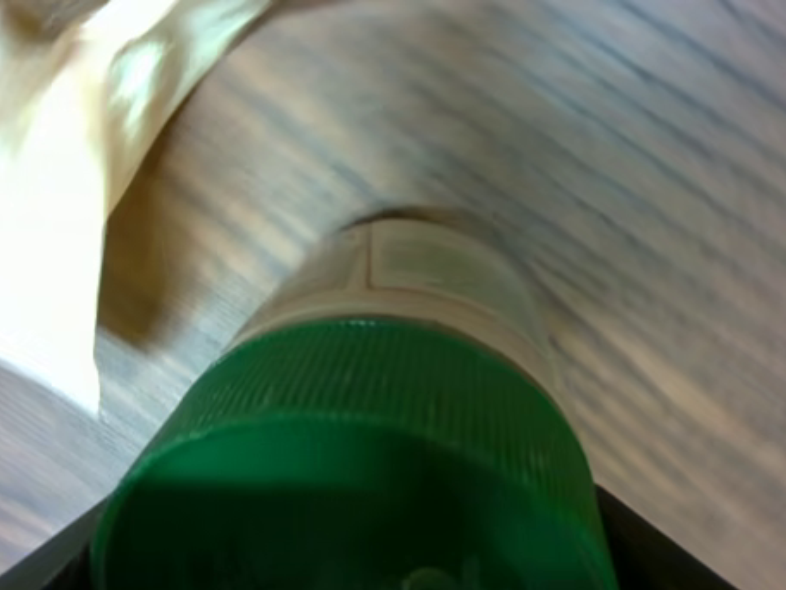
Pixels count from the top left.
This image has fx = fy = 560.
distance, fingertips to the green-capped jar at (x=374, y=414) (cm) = 4.3
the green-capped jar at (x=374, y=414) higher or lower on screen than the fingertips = higher
